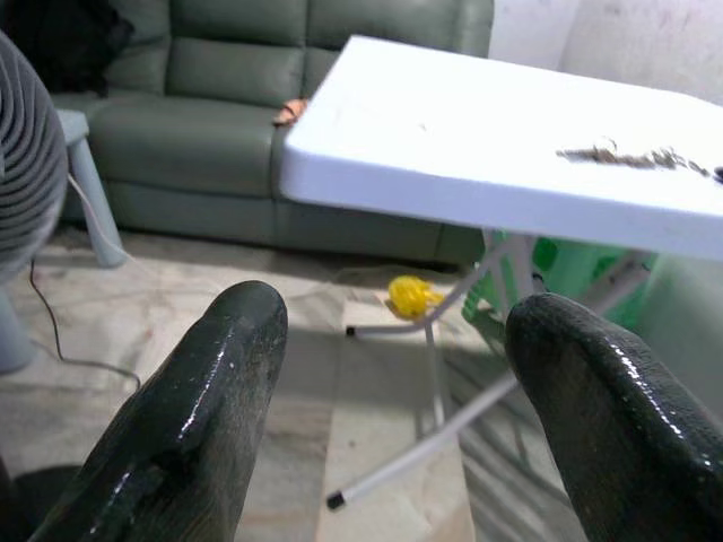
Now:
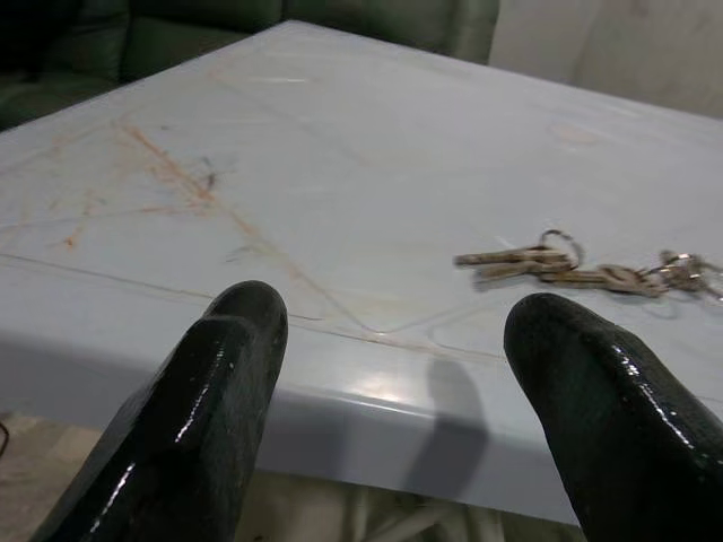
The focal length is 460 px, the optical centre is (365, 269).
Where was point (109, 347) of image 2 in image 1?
[447, 174]
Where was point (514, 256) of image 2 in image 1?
[583, 152]
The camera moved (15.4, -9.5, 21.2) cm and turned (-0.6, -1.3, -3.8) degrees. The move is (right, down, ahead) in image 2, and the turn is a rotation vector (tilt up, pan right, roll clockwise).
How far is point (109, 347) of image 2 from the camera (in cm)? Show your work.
Match in image 1: (447, 174)
Lens distortion: small
Without the rotation = (447, 174) rotated by (0.6, 1.3, 3.8) degrees = (464, 175)
Parallax in x = 464 − 109 = 355 px
Pixels from centre = 464 − 365 = 99 px
Depth = (focal length × move right − pixels from centre × move ahead) / parallax = (460 × 15.4 − 99 × 21.2) / 355 = (7084 − 2098.8) / 355 = 4985.2 / 355 = 14.0 cm
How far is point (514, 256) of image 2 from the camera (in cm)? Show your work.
Match in image 1: (583, 152)
Lens distortion: small
Without the rotation = (583, 152) rotated by (0.6, 1.3, 3.8) degrees = (604, 161)
Parallax in y = 161 − 256 = -95 px
Pixels from centre = 161 − 269 = -108 px
Depth = (focal length × move down − pixels from centre × move ahead) / parallax = (460 × (-9.5) − (-108) × 21.2) / (-95) = (-4370 − (-2289.6)) / (-95) = -2080.4 / (-95) = 21.9 cm
